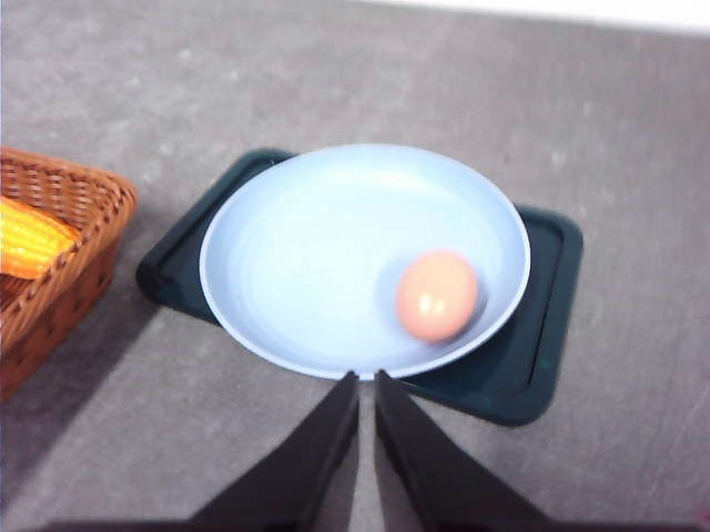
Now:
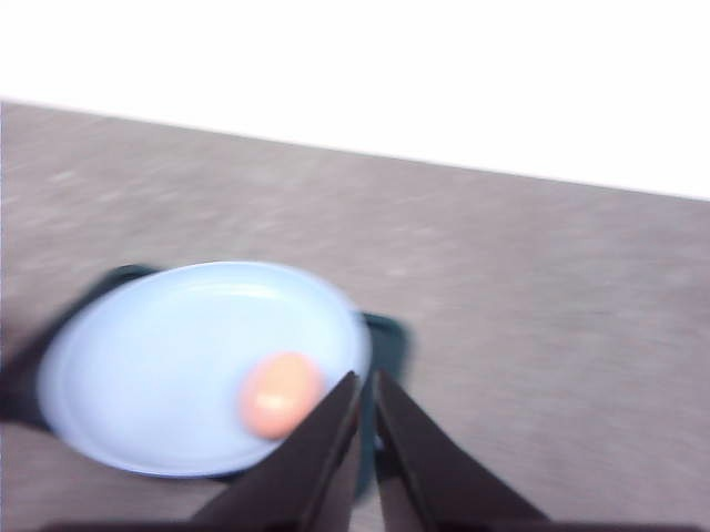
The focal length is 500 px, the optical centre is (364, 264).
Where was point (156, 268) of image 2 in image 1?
[289, 153]
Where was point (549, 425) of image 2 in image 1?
out of view
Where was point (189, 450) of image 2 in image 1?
[340, 346]
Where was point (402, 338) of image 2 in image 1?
[564, 238]
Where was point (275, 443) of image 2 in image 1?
[434, 349]
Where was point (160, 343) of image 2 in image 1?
[301, 233]
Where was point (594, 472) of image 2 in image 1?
out of view
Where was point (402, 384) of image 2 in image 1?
[570, 290]
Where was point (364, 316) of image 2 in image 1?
[519, 211]
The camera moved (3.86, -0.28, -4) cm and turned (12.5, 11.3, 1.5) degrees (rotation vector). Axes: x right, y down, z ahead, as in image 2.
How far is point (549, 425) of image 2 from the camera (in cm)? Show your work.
Same point in image 1: out of view, so can't triangulate
Depth ≈ 34.7 cm
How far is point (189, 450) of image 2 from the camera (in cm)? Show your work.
Same point in image 1: (340, 346)
Lens distortion: small
Without the rotation = (340, 346) rotated by (-12.5, -11.3, -1.5) degrees = (238, 471)
Shift in x = 238 - 189 = 49 px
Pixels from centre = 238 - 364 = -126 px
Depth = (focal length · move right - pixels from centre · move ahead) / shift = (500 · 3.86 - (-126) · (-4)) / 49 = (1930 - 504) / 49 = 1426 / 49 = 29.1 cm
